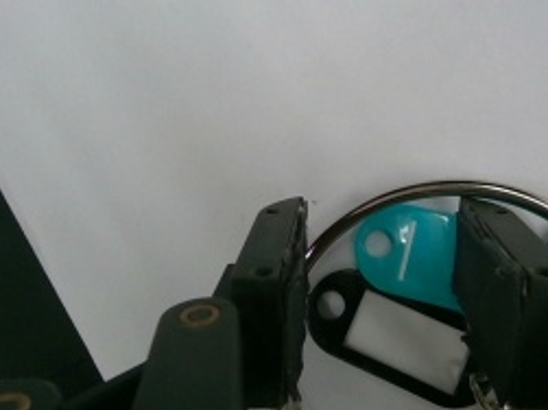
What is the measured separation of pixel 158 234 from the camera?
0.441 ft

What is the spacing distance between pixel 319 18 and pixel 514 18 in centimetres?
4.9

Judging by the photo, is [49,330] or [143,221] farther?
[49,330]

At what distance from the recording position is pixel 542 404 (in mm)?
67

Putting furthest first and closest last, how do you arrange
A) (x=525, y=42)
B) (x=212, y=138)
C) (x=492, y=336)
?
(x=212, y=138)
(x=525, y=42)
(x=492, y=336)

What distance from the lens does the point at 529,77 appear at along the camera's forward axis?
0.354 ft

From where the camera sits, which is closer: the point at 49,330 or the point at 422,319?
the point at 422,319

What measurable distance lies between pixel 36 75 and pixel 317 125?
83mm

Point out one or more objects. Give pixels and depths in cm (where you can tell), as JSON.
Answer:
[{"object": "large metal key ring", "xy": [394, 195]}, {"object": "teal tag", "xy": [415, 260], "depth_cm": 10.9}, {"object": "white label", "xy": [394, 341], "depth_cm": 11.5}]

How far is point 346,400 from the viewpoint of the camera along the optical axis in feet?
0.391

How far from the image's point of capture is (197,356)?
62 millimetres

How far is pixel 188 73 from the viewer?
133 millimetres

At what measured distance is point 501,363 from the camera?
2.77 inches

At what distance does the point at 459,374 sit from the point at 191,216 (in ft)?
0.262

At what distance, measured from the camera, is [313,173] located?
123mm

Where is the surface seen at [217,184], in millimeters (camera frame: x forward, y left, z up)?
(130, 15, 5)

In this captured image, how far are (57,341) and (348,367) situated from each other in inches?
6.16

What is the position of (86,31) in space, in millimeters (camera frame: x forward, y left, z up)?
(141, 52, 49)
